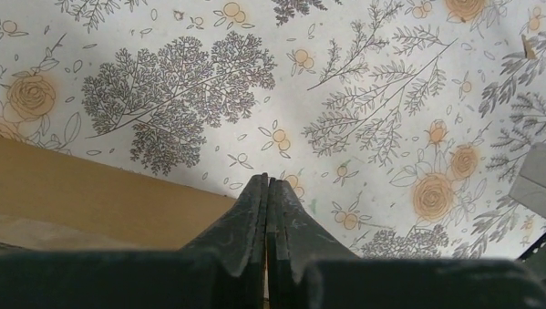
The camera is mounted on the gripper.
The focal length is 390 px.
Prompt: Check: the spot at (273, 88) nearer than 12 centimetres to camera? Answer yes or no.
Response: No.

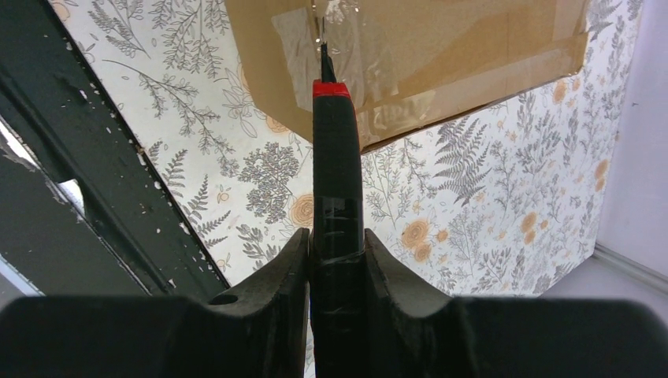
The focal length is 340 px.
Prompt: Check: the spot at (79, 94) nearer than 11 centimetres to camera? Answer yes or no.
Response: No.

